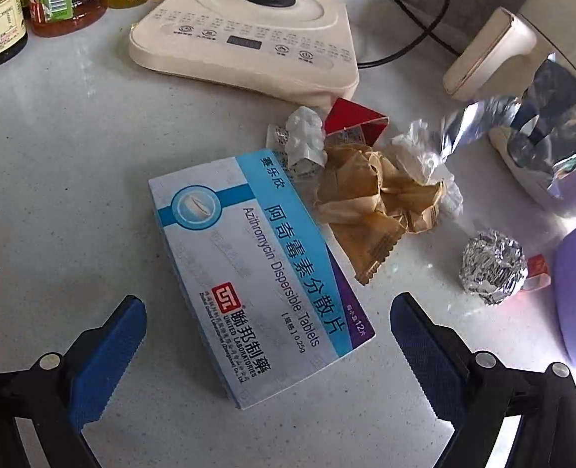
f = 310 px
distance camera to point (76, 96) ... 15.9 centimeters
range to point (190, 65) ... 16.7 centimeters
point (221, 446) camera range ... 10.5 centimeters
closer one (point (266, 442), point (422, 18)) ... point (266, 442)
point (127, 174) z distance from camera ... 14.7 centimeters
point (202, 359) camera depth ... 12.1 centimeters
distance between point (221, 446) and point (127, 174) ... 14.2 centimeters
